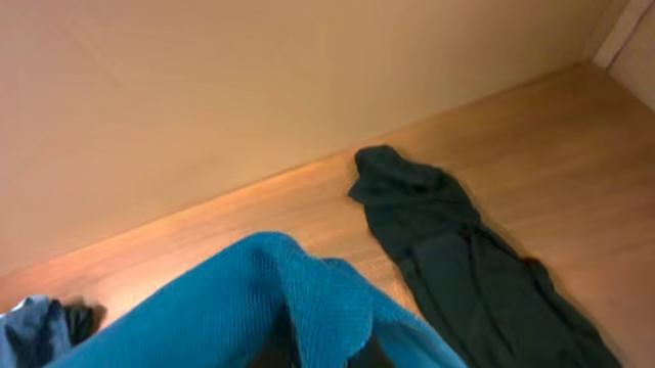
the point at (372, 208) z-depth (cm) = 59
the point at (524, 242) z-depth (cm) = 50
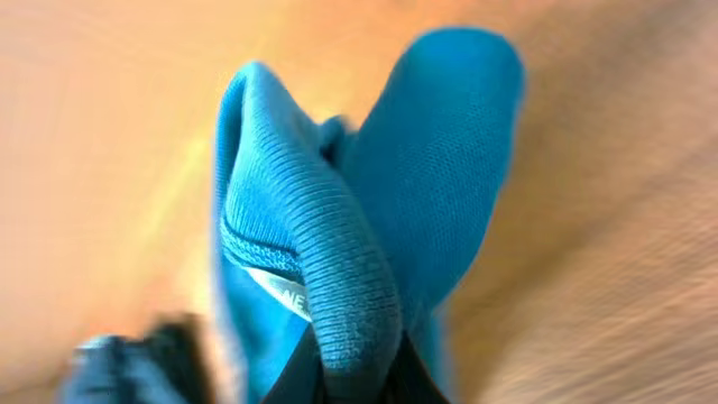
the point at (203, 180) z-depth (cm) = 40
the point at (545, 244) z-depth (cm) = 20
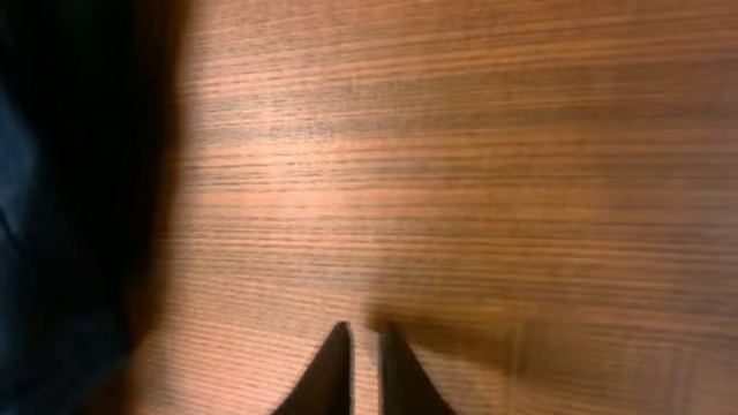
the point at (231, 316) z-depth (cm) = 12
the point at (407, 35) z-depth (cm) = 9
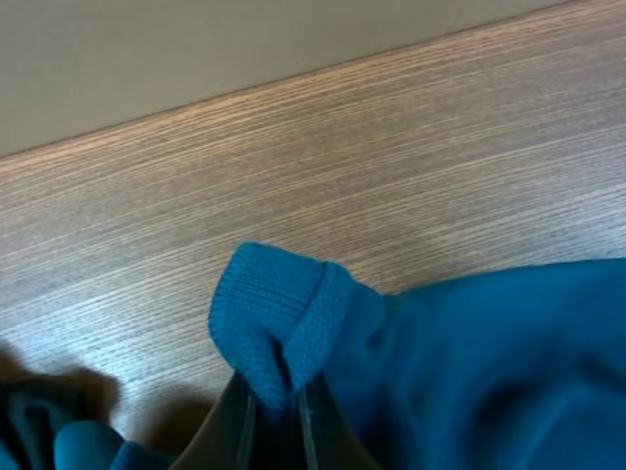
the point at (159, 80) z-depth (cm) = 26
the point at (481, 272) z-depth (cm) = 28
